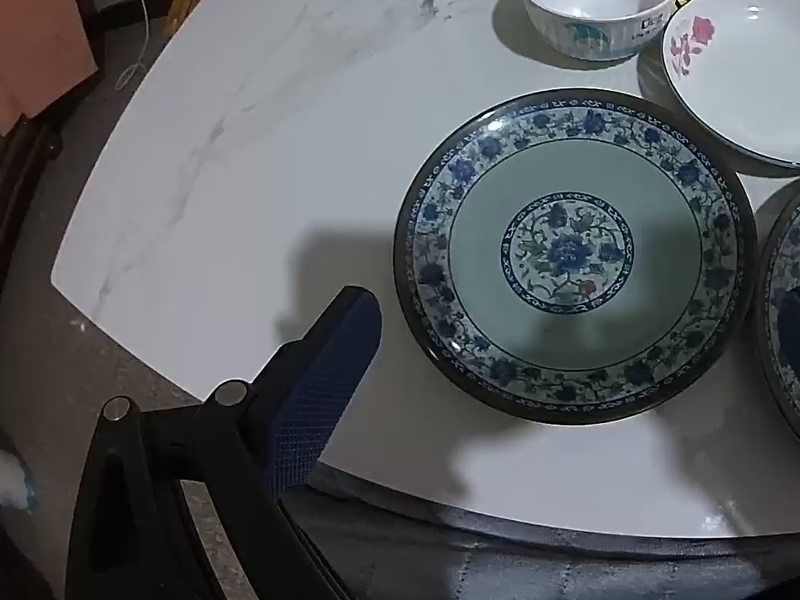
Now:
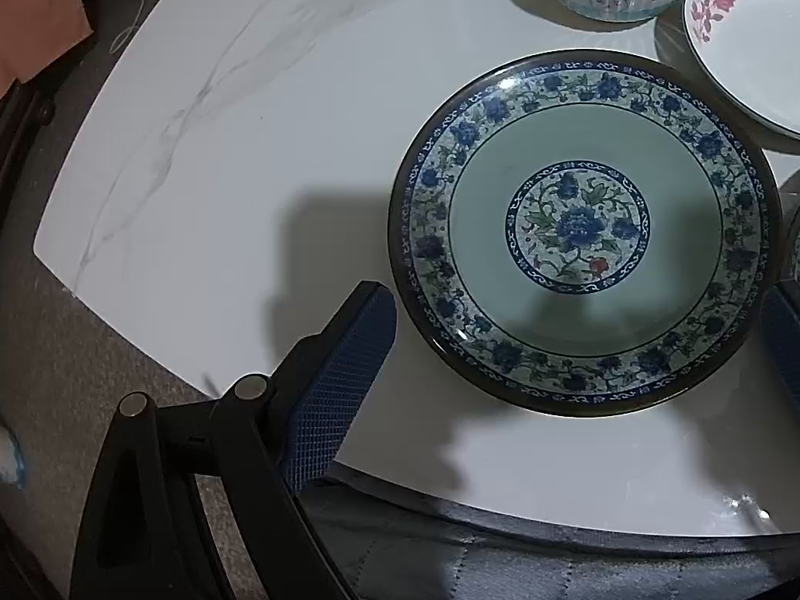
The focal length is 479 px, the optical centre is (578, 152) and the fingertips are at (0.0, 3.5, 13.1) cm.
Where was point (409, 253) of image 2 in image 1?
[413, 280]
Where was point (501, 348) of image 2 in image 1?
[498, 364]
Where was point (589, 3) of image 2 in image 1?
[573, 44]
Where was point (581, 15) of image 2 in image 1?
[567, 56]
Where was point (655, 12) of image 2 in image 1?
[636, 49]
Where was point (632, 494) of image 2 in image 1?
[622, 498]
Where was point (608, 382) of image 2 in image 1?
[597, 392]
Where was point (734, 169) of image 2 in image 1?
[711, 194]
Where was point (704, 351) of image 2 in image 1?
[685, 362]
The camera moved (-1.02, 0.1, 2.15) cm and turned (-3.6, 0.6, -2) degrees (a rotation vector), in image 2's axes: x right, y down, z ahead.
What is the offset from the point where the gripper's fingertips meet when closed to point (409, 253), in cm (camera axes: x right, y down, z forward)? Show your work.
In image 1: (413, 280)
Lens distortion: too large to triangulate
Estimated depth: about 21.8 cm
Right of the camera: about -8.2 cm
Down from the camera: about 4.9 cm
Offset = (right, down, depth) - fingertips = (-8.2, 4.9, 21.8) - (0.0, 3.5, 13.1) = (-8.2, 1.4, 8.7) cm
Would the fingertips close on that exact spot? no
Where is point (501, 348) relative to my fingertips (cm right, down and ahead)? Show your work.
In image 1: (498, 364)
Lens distortion: too large to triangulate
Estimated depth: about 20.2 cm
Right of the camera: about -3.5 cm
Down from the camera: about 8.9 cm
Offset = (right, down, depth) - fingertips = (-3.5, 8.9, 20.2) - (0.0, 3.5, 13.1) = (-3.5, 5.4, 7.1) cm
Would the fingertips close on that exact spot? no
